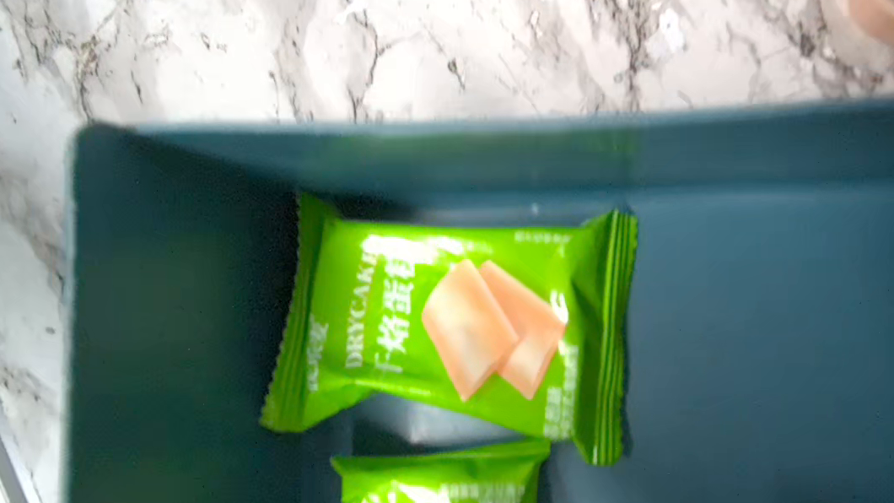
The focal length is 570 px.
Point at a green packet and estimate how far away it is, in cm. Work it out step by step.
Pixel: (471, 319)
Endpoints: (288, 315), (624, 339)
Span in the image = sqrt((624 - 288)**2 + (339 - 315)**2) = 337 px
Real span ~ 7.9 cm
Distance from the camera = focal length * real span / span in the image = 570 * 7.9 / 337 = 13.4 cm
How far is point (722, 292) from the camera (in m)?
0.131
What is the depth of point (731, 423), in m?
0.130
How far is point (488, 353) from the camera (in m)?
0.126
